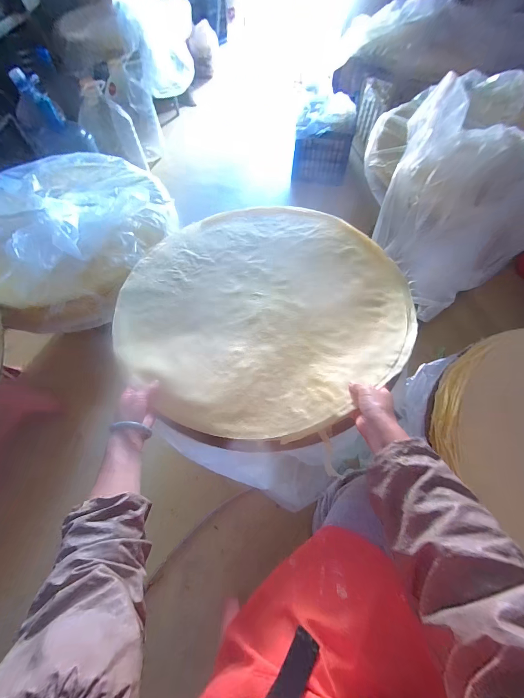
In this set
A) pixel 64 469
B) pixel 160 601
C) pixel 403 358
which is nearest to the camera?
pixel 403 358

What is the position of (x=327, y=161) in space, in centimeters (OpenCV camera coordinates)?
(38.7, -111.8, 158.0)

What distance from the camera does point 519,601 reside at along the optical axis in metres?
0.209

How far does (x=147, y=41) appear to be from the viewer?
1.537 metres

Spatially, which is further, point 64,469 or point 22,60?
point 22,60

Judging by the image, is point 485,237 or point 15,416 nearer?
point 485,237

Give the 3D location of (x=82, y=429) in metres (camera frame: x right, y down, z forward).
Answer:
(-0.785, 0.352, 1.160)

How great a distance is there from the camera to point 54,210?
72.7 cm

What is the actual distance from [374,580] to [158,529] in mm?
711

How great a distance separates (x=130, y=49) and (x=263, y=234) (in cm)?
173.1

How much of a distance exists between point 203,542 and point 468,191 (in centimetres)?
124.2

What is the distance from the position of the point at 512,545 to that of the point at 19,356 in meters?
1.507

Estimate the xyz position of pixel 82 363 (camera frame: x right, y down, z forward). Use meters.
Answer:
(-0.749, 0.060, 1.107)

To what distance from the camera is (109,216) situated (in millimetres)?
809

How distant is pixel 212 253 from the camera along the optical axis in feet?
2.384

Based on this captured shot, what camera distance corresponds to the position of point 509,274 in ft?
3.635

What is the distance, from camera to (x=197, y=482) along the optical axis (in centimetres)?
93.0

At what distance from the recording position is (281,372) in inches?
21.43

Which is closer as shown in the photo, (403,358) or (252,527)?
(403,358)

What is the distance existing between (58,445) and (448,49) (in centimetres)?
267.6

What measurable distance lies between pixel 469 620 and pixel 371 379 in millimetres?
319

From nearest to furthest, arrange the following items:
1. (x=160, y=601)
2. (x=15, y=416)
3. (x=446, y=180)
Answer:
(x=446, y=180) → (x=160, y=601) → (x=15, y=416)

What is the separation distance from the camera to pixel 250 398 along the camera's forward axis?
516mm
